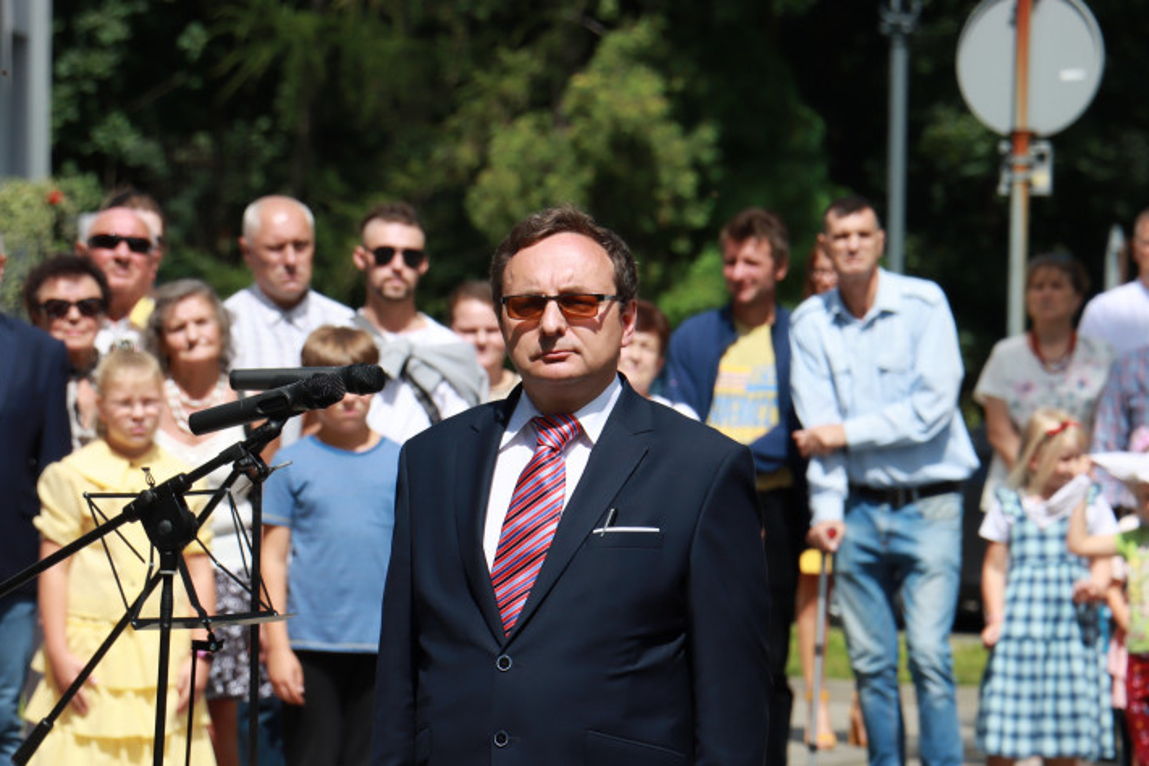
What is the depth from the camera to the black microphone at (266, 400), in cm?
971.4
